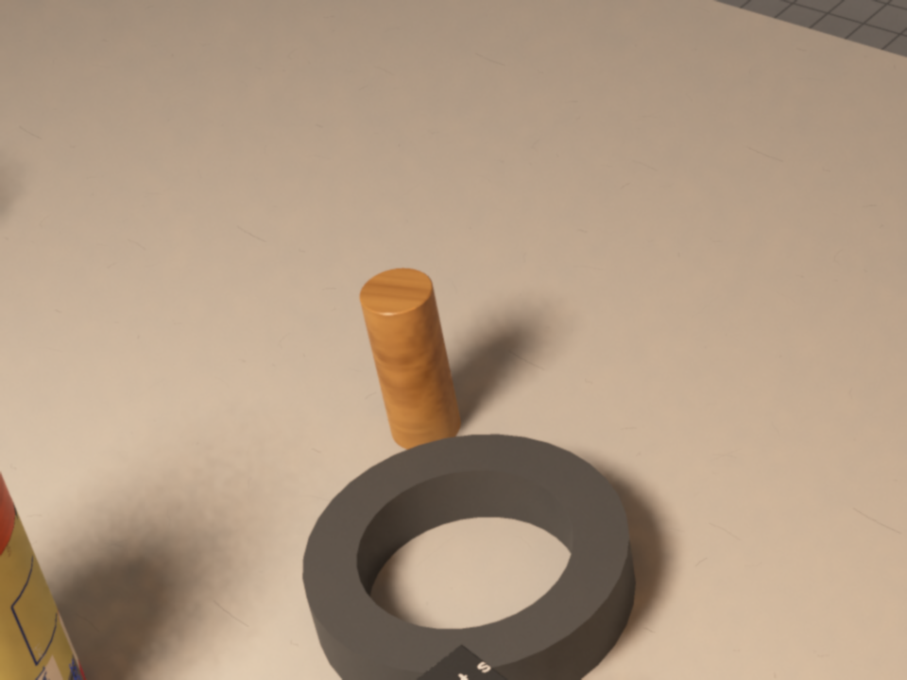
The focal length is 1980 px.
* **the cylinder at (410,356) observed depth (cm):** 73
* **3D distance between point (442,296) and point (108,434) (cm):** 15
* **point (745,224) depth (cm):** 84
